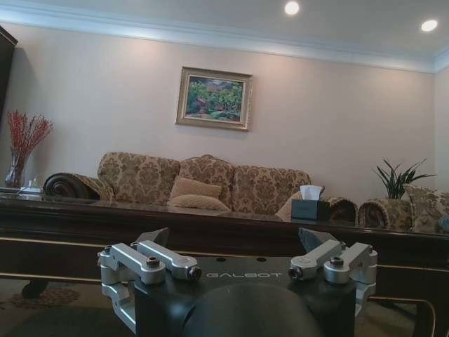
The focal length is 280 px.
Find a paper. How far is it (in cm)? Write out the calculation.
Location: (311, 192)
Endpoints: (300, 192), (321, 193)
Apparent size = √((321 − 300)² + (193 − 192)²) = 21 px
Actual size ≈ 8.9 cm
Distance from the camera = focal length × actual size ÷ apparent size = 280 × 8.9 ÷ 21 = 118.7 cm
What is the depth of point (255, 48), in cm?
316.6
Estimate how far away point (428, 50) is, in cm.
319.8
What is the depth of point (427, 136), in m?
3.17
